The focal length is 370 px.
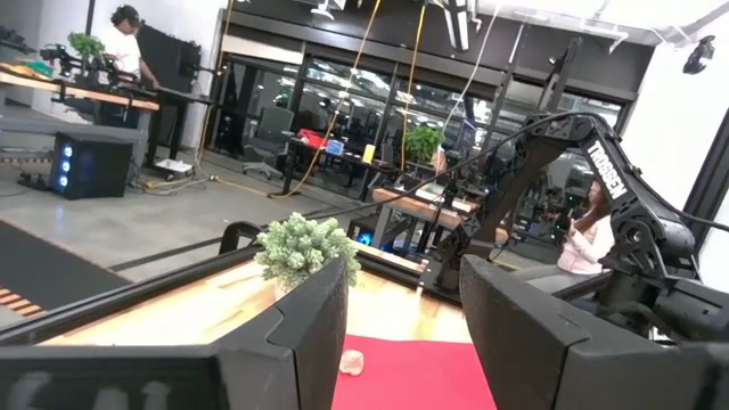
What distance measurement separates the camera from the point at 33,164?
295.4cm

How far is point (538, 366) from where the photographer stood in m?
0.066

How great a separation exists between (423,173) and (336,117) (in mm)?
2133

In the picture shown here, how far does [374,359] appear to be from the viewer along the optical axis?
0.483 m

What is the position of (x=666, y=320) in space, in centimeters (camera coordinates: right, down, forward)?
(32.5, 12.2, 39.8)

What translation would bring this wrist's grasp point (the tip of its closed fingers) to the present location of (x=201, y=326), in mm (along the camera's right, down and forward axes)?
(-218, 127, 347)

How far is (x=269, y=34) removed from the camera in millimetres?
4688

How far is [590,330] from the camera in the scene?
62mm

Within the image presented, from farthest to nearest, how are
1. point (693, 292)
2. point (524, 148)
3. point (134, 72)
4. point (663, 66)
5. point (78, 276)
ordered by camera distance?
1. point (663, 66)
2. point (134, 72)
3. point (78, 276)
4. point (524, 148)
5. point (693, 292)

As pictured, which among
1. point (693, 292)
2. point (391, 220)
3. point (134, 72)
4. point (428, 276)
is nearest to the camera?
point (693, 292)

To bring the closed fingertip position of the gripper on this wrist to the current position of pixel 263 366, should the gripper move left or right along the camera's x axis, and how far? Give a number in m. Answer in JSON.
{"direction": "left", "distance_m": 0.023}

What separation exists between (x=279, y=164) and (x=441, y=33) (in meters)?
2.564

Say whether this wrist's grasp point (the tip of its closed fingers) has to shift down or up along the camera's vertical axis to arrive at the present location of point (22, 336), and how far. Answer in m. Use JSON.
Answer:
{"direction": "down", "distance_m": 0.102}

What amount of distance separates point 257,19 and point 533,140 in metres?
4.956

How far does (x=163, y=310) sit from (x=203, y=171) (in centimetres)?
452.4

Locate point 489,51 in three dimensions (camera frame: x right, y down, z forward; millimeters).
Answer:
(1399, -1816, 4248)

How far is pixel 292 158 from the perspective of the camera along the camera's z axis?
458.6cm

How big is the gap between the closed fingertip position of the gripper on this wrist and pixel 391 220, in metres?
2.380

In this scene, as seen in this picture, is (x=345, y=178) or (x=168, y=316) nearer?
(x=168, y=316)

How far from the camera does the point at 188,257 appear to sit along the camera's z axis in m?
2.456

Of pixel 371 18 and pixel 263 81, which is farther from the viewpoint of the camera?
pixel 263 81

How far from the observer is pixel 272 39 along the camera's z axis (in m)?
4.691

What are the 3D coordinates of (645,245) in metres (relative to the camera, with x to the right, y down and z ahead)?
(0.323, 0.043, 0.425)

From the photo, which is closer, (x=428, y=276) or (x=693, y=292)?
(x=693, y=292)

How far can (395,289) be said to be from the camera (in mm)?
750

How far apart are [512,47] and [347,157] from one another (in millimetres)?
2270

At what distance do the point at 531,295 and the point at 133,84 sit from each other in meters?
4.083
